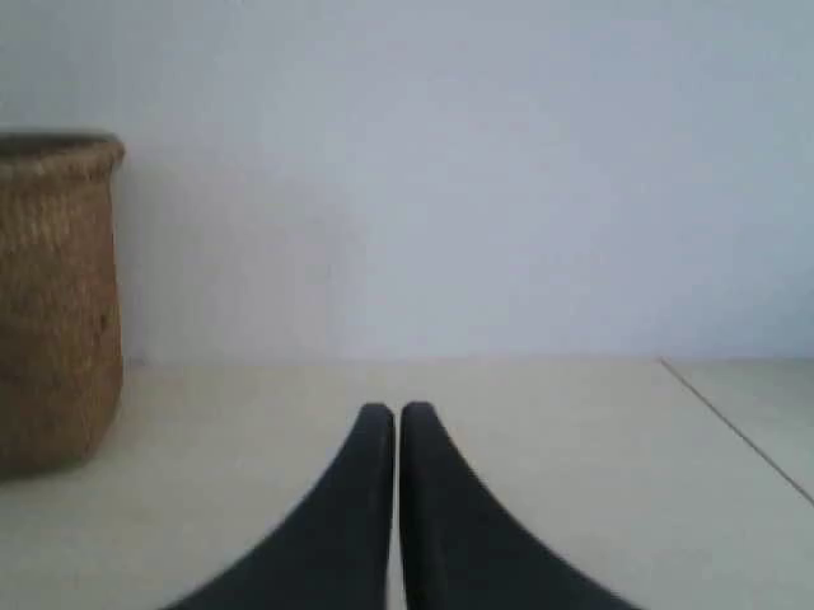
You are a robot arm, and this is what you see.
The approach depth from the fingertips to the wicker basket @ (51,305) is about 331 mm.
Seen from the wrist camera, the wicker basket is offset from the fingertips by 256 mm to the left.
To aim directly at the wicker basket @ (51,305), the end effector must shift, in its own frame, down.
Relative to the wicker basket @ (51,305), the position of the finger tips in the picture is lower.
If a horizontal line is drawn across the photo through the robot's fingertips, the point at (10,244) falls above it.
